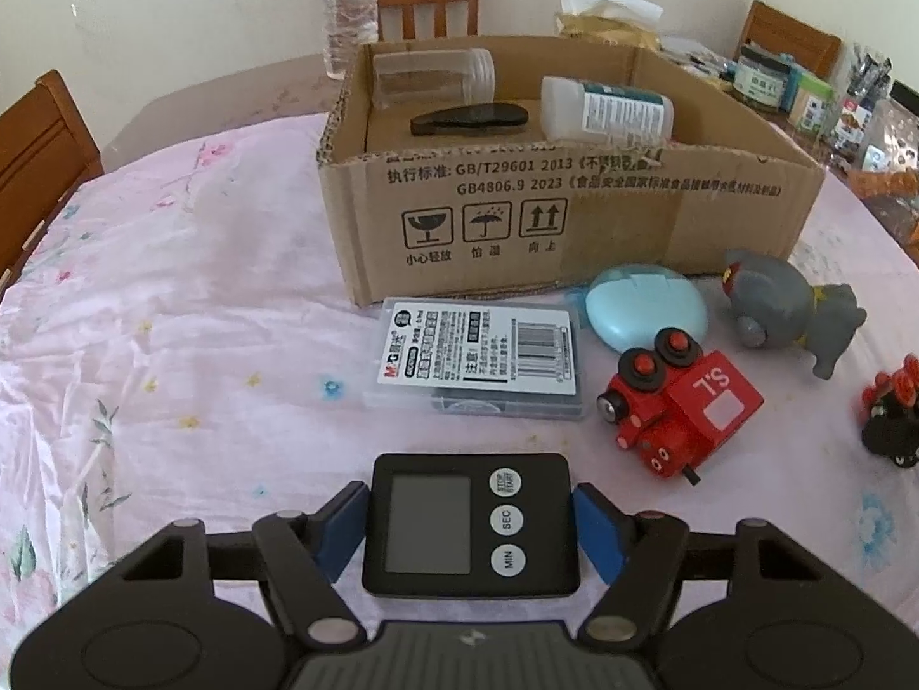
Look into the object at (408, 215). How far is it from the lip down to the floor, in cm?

6.3

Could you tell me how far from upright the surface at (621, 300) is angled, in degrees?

74

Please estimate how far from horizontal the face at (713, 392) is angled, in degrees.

3

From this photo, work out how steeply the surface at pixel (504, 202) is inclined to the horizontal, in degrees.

90

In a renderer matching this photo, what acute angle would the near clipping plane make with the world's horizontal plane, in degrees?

41

